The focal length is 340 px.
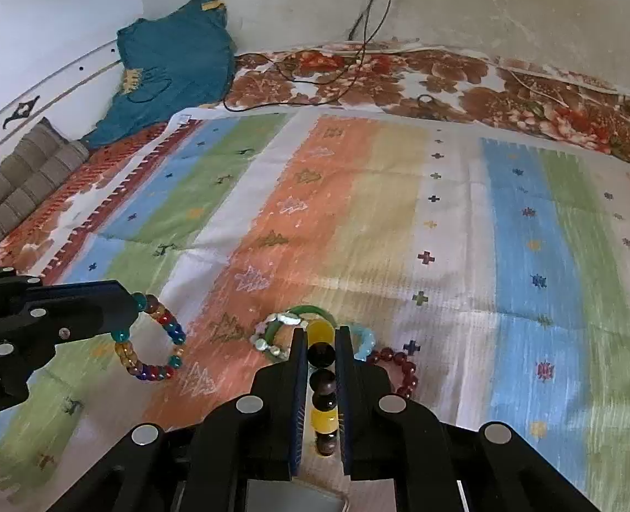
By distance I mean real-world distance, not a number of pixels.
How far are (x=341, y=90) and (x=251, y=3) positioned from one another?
0.494 metres

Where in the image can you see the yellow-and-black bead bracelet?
[324, 384]

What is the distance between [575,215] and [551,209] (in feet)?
0.148

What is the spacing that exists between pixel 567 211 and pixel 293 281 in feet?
1.367

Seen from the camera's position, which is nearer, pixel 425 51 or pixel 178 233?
pixel 178 233

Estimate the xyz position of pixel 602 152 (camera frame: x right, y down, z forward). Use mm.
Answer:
(611, -224, 501)

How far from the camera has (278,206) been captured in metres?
0.473

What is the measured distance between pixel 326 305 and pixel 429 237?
15.4 centimetres

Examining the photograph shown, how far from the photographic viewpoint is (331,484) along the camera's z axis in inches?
9.13

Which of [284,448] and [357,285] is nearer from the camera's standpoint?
[284,448]

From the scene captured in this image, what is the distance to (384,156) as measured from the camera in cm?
52.9

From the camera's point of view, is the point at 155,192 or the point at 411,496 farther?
the point at 155,192

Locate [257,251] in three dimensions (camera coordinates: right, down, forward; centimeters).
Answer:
(-7.1, -0.5, 41.9)

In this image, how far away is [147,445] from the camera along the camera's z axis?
0.201 feet

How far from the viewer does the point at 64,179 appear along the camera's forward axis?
0.655m

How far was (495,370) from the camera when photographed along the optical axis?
0.273 meters

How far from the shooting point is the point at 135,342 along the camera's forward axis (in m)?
0.341

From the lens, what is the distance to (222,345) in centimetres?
33.5
